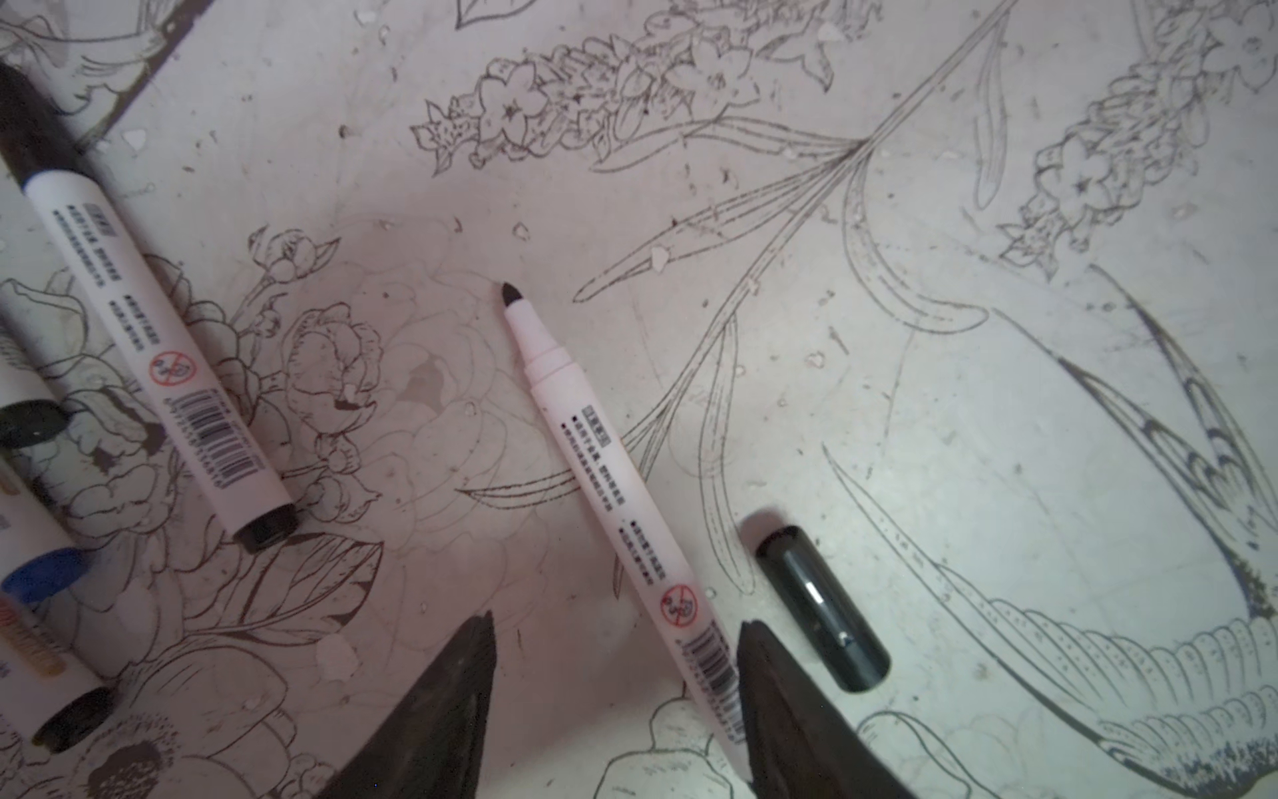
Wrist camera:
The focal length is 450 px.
The barcode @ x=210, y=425 sits toward which compass direction, west or east, if this photo was taken with the camera level and looking north?
west
To protect a centred gripper from the barcode, on which side should a bumper pad go, right or left?
left
